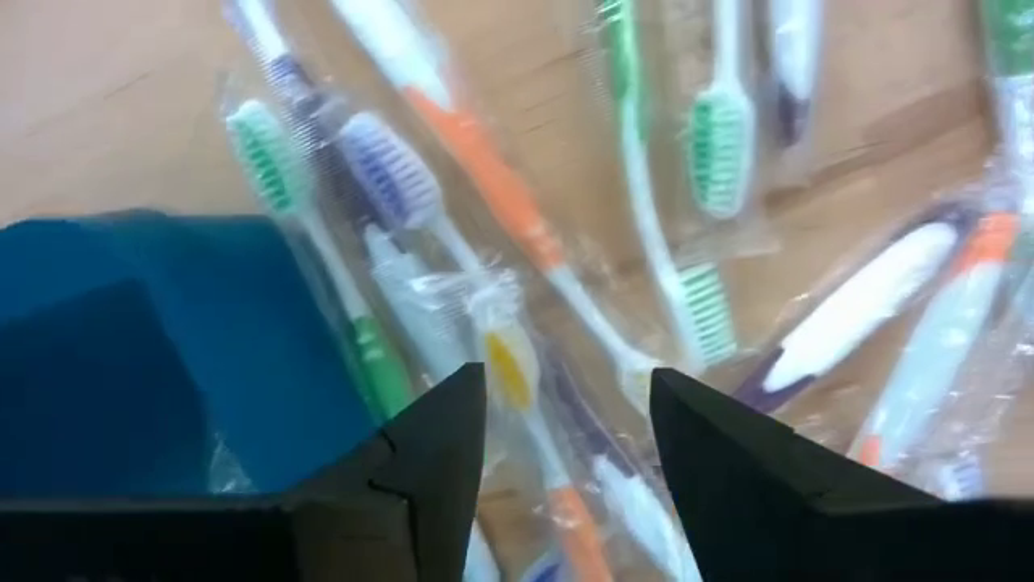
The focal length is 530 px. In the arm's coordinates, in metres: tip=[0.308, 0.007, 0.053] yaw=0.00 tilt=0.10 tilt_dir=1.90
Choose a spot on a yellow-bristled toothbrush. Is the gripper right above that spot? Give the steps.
Yellow-bristled toothbrush: pixel (509, 371)
Spot straight below the gripper: (562, 324)
Gap right in the image ~ -0.016 m
Gap up in the image ~ -0.014 m
Image right, in the arm's axes = (cos(yaw), sin(yaw)) = (cos(0.00), sin(0.00)) = (1.000, 0.000)
Image up, in the arm's axes = (-sin(yaw), cos(yaw)) = (0.000, 1.000)
Move = gap right * image right + gap up * image up = -0.016 * (1.000, 0.000) + (-0.014) * (0.000, 1.000) = (-0.016, -0.014) m
Target = tip + move = (0.308, 0.007) + (-0.016, -0.014) = (0.292, -0.007) m
Length of the move = sqrt((-0.016)**2 + (-0.014)**2) = 0.021 m
Lined up (within 0.02 m)? 0.021 >= 0.02, so no
